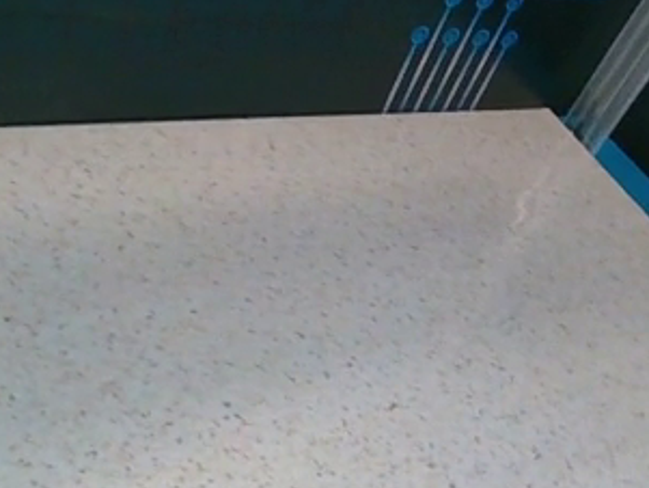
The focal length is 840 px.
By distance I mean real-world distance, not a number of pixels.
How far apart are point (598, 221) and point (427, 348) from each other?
282mm

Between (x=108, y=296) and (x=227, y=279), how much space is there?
81 mm

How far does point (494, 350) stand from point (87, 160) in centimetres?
32.1

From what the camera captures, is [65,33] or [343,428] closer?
[343,428]

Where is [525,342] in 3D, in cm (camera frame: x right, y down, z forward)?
(14.9, 7.3, 62.4)

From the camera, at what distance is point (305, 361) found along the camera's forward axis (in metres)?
0.539

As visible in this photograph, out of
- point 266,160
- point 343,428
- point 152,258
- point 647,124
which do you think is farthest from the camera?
point 647,124

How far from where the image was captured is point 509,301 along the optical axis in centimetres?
65.0

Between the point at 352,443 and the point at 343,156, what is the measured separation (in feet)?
0.919

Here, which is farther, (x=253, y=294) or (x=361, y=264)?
(x=361, y=264)

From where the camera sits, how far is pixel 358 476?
0.494 meters

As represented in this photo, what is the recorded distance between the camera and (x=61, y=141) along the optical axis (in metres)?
0.604

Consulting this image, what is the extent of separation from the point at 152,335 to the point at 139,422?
0.202ft

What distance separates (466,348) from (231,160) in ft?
0.751

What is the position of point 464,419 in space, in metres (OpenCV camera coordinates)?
(0.091, 0.114, 0.550)

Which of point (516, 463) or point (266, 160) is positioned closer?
point (516, 463)

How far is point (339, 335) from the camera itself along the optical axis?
0.565m

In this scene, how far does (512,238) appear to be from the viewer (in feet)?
2.327

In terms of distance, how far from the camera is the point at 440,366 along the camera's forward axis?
57.7 centimetres

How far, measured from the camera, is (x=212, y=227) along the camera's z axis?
23.49 inches

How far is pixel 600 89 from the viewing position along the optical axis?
2.921 feet

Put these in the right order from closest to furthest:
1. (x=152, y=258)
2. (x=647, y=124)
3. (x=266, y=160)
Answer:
(x=152, y=258)
(x=266, y=160)
(x=647, y=124)

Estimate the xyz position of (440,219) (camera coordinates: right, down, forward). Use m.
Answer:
(0.097, -0.021, 0.694)
